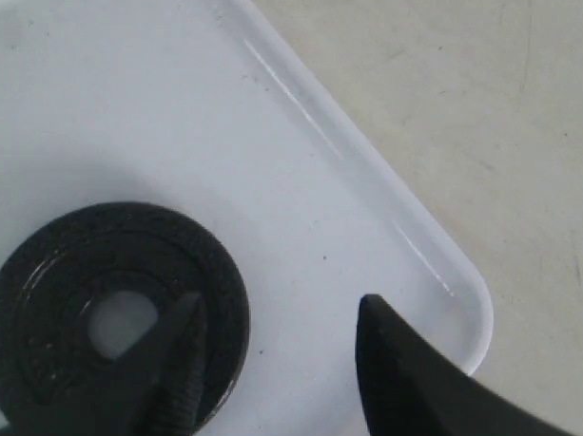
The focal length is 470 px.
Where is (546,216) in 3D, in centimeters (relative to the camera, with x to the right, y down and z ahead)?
(12.6, -0.1, 23.4)

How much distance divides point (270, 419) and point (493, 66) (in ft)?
0.68

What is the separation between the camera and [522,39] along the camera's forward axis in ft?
0.85

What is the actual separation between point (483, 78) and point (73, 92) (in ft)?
0.66

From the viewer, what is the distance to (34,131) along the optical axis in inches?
7.59

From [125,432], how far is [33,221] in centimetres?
14.9

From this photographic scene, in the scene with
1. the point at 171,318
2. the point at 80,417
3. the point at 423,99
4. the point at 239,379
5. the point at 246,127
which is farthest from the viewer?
the point at 423,99

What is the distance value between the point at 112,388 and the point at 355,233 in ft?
0.49

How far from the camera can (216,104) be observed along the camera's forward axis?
212mm

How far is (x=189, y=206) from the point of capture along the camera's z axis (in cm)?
19.8

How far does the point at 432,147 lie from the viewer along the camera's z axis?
23.1cm

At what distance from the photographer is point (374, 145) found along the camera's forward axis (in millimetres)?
224

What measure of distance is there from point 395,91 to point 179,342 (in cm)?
18.4

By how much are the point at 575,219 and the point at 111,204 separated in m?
0.22

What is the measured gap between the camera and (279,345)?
19.4cm

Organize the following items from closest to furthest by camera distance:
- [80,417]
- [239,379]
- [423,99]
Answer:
[80,417], [239,379], [423,99]

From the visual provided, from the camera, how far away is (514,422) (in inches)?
2.64

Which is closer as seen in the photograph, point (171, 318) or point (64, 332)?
point (171, 318)

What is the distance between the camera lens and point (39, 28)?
0.670 ft

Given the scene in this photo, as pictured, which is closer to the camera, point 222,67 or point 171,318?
point 171,318

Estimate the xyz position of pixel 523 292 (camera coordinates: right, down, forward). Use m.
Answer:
(0.108, 0.034, 0.222)

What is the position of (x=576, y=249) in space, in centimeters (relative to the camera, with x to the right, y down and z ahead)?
(14.0, 1.5, 23.3)

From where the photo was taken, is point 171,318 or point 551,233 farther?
point 551,233
